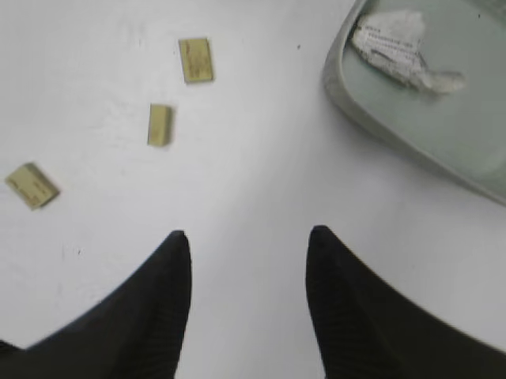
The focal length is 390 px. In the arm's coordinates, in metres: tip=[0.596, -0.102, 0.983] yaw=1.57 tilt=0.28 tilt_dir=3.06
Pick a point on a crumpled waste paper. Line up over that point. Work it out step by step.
Crumpled waste paper: at (403, 47)
Where the gripper would land: (240, 168)
Offset right in the picture: about 0.121 m
Offset up in the picture: about 0.093 m
Picture right, in the arm's axes = (cos(yaw), sin(yaw)) = (cos(1.57), sin(1.57)) = (0.001, 1.000)
Picture up, in the arm's axes = (-sin(yaw), cos(yaw)) = (-1.000, 0.001)
Move = offset right * picture right + offset up * picture up = 0.121 * (0.001, 1.000) + 0.093 * (-1.000, 0.001) = (-0.093, 0.121) m
New position = tip + move = (0.596, -0.102) + (-0.093, 0.121) = (0.503, 0.019) m
Distance to move = sqrt((-0.093)^2 + 0.121^2) = 0.153 m
Lined up to begin with (within 0.02 m)? 0.153 >= 0.02, so no
